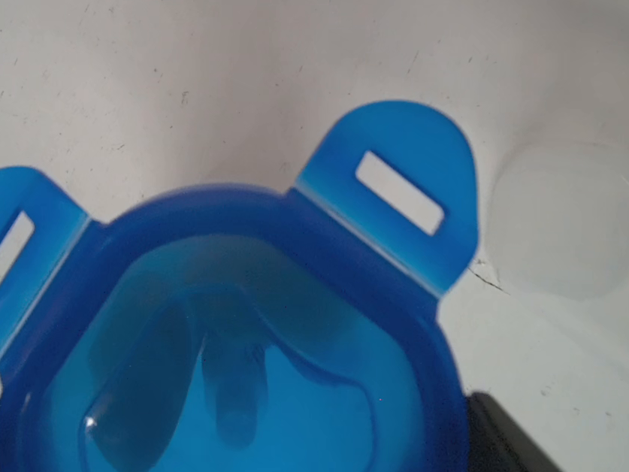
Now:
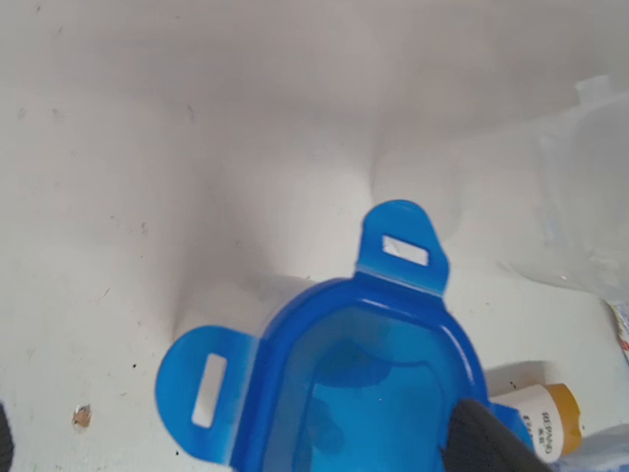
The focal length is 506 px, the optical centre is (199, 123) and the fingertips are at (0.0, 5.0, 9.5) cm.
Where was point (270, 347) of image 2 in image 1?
[99, 236]
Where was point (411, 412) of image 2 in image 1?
[313, 458]
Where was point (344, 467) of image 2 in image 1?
out of view
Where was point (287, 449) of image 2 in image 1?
[90, 394]
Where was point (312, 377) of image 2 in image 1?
[161, 317]
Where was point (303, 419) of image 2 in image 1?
[129, 370]
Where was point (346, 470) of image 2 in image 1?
out of view
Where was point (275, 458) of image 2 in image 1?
[69, 395]
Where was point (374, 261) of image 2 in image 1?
[333, 187]
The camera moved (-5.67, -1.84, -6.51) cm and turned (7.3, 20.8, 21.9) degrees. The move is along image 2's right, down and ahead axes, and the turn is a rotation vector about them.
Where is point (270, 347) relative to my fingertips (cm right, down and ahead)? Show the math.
Same point in image 1: (99, 236)
Lens distortion: small
With the camera's turn undone = (99, 236) rotated by (-7.3, -20.8, -21.9) degrees = (-45, 400)
Shift in x = -45 − 270 = -315 px
Pixels from centre = -45 − 199 = -244 px
Depth = (focal length × move right − pixels from centre × move ahead) ÷ shift = (506 × (-5.67) − (-244) × (-6.51)) ÷ (-315) = (-2869.02 − 1588.44) ÷ (-315) = -4457.46 ÷ (-315) = 14.2 cm
Right of the camera ≈ 1.9 cm
Down from the camera ≈ 5.9 cm
From the fingertips = (right, down, depth) − fingertips = (1.9, 5.9, 14.2) − (0.0, 5.0, 9.5) = (1.9, 0.9, 4.7) cm
Between the fingers? no
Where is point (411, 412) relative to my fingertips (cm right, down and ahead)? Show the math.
Same point in image 1: (313, 458)
Lens distortion: small
With the camera's turn undone = (313, 458) rotated by (-7.3, -20.8, -21.9) degrees = (266, 497)
Shift in x = 266 − 411 = -145 px
Pixels from centre = 266 − 199 = 67 px
Depth = (focal length × move right − pixels from centre × move ahead) ÷ shift = (506 × (-5.67) − 67 × (-6.51)) ÷ (-145) = (-2869.02 − (-436.17)) ÷ (-145) = -2432.85 ÷ (-145) = 16.8 cm
Right of the camera ≈ 7.0 cm
Down from the camera ≈ 8.9 cm
From the fingertips = (right, down, depth) − fingertips = (7.0, 8.9, 16.8) − (0.0, 5.0, 9.5) = (7.0, 3.9, 7.3) cm
Between the fingers? no
